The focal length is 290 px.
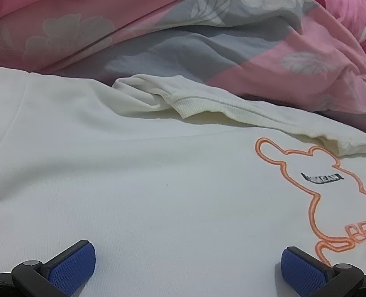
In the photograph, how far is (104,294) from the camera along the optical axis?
0.108 m

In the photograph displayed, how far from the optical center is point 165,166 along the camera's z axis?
203 millimetres

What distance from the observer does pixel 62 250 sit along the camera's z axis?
0.406 feet

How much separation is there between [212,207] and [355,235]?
10.4 cm

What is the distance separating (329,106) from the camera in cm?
36.7

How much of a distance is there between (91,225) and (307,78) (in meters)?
0.313

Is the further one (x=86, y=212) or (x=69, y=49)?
(x=69, y=49)

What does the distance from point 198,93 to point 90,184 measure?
0.164m

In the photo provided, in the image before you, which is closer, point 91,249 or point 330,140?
point 91,249

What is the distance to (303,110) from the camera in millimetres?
345

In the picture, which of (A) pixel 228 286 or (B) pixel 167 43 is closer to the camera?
(A) pixel 228 286

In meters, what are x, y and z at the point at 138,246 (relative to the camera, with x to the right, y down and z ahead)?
(-0.023, 0.049, 0.136)

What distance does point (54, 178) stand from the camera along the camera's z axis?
17.0 centimetres

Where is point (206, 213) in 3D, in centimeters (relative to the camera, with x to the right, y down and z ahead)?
(1.4, 3.9, 16.7)

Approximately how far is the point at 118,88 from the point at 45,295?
0.242 metres

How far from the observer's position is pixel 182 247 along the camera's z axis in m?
0.141

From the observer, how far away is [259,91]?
339 mm

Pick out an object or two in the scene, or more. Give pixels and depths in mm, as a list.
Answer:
- white sweatshirt [156, 181]: 187 mm
